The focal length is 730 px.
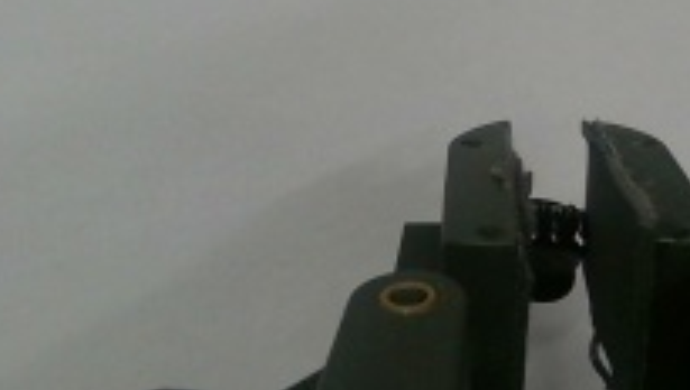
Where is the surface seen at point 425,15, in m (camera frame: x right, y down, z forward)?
(0.017, -0.037, 0.149)

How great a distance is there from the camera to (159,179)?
13.2 centimetres

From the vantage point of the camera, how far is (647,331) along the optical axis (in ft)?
0.24

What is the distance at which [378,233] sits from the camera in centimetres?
12.6

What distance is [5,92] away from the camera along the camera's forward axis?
5.57 inches

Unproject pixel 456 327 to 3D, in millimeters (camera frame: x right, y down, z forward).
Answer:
(10, 12, 66)

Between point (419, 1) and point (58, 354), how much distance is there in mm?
92

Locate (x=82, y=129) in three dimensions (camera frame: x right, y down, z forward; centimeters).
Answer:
(-4.5, -1.2, 13.7)

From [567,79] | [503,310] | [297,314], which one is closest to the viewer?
[503,310]

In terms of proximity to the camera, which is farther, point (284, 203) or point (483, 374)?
point (284, 203)

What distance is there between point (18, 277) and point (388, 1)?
84 mm

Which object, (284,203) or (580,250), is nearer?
(580,250)

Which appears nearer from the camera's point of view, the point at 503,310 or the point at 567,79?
the point at 503,310

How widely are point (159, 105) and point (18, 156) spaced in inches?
0.95

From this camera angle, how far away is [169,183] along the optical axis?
13.2cm

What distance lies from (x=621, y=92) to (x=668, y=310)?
0.255 ft

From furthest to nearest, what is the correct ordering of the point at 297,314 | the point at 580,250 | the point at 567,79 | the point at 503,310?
the point at 567,79
the point at 297,314
the point at 580,250
the point at 503,310

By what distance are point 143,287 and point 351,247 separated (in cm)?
3.3

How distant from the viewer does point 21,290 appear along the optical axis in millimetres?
123

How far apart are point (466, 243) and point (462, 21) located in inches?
3.34

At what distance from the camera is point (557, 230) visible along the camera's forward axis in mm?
94

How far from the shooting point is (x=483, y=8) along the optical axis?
0.15 metres

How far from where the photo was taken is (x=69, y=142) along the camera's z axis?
13.6 centimetres
